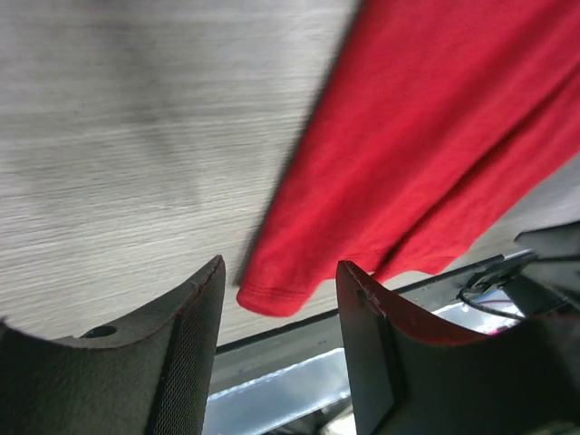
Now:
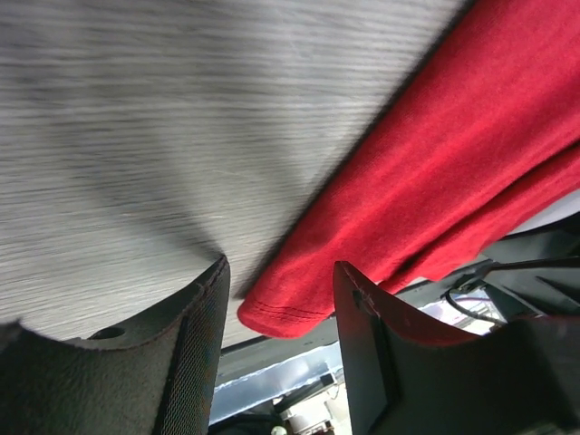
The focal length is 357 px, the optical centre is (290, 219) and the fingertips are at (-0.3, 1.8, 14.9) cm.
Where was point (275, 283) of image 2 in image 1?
[259, 265]
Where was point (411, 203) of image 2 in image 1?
[360, 190]
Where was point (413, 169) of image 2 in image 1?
[349, 163]
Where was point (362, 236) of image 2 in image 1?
[326, 223]
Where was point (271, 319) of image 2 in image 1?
[262, 299]
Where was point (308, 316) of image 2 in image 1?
[292, 296]
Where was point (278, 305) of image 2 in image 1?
[266, 286]
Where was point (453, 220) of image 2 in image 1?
[421, 210]
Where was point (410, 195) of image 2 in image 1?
[357, 186]
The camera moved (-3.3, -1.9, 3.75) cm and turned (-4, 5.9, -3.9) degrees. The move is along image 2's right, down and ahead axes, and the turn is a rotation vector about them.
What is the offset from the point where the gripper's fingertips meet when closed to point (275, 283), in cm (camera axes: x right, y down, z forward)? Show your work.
In image 1: (259, 265)
Lens distortion: small
Corrected for the turn = (259, 265) rotated by (4, -5.9, 3.9) degrees = (220, 237)
Disparity in x = 220 − 275 = -55 px
Pixels from centre = 220 − 290 = -70 px
Depth = (focal length × move right − pixels from centre × move ahead) ÷ disparity = (357 × (-3.3) − (-70) × 3.75) ÷ (-55) = (-1178.1 − (-262.5)) ÷ (-55) = -915.6 ÷ (-55) = 16.6 cm
Right of the camera = (x − centre x) × depth ÷ focal length = (275 − 290) × 16.6 ÷ 357 = -0.7 cm
Down from the camera = (y − centre y) × depth ÷ focal length = (283 − 219) × 16.6 ÷ 357 = 3.0 cm
From the fingertips = (right, down, depth) − fingertips = (-0.7, 3.0, 16.6) − (-0.3, 1.8, 14.9) = (-0.4, 1.2, 1.7) cm
Would closing now pinch that exact spot? no
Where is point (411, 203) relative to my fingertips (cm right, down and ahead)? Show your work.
In image 1: (360, 190)
Lens distortion: small
Corrected for the turn = (360, 190) rotated by (4, -5.9, 3.9) degrees = (325, 169)
Disparity in x = 325 − 411 = -86 px
Pixels from centre = 325 − 290 = 35 px
Depth = (focal length × move right − pixels from centre × move ahead) ÷ disparity = (357 × (-3.3) − 35 × 3.75) ÷ (-86) = (-1178.1 − 131.25) ÷ (-86) = -1309.35 ÷ (-86) = 15.2 cm
Right of the camera = (x − centre x) × depth ÷ focal length = (411 − 290) × 15.2 ÷ 357 = 5.2 cm
Down from the camera = (y − centre y) × depth ÷ focal length = (203 − 219) × 15.2 ÷ 357 = -0.7 cm
From the fingertips = (right, down, depth) − fingertips = (5.2, -0.7, 15.2) − (-0.3, 1.8, 14.9) = (5.5, -2.5, 0.3) cm
Would closing now pinch that exact spot? no
